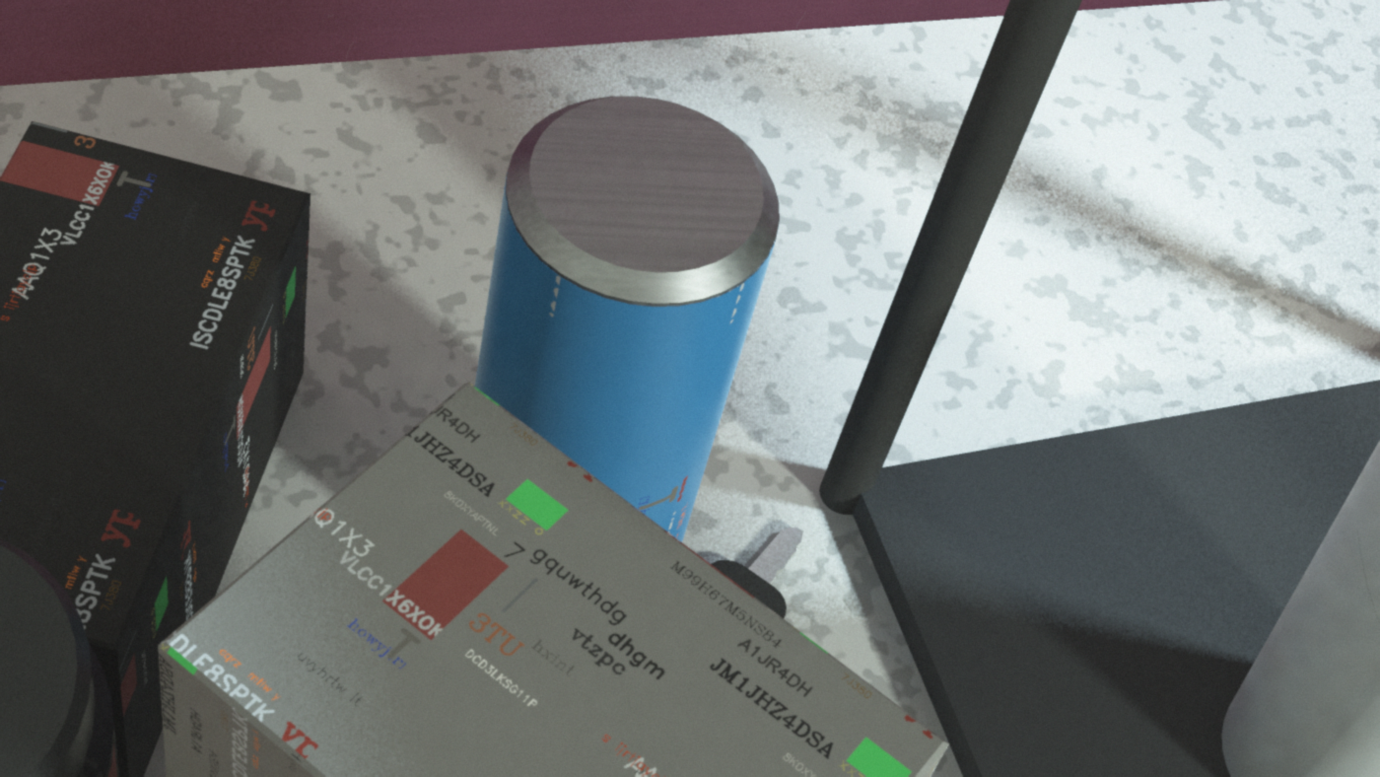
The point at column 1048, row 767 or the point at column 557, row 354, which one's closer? From the camera's viewpoint, the closer of the point at column 557, row 354 and the point at column 1048, row 767 is the point at column 557, row 354.
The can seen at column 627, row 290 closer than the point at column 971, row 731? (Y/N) Y
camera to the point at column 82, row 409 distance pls The camera is separated from the point at column 82, row 409 by 421 mm.
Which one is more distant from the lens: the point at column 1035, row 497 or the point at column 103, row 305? Between the point at column 103, row 305 and the point at column 1035, row 497, the one that lies farther from the camera is the point at column 1035, row 497.
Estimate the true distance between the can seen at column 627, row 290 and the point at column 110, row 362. Between the can seen at column 627, row 290 and the point at column 110, row 362, the distance is 118 mm.
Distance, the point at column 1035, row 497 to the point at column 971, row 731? The point at column 1035, row 497 and the point at column 971, row 731 sit about 71 mm from each other.
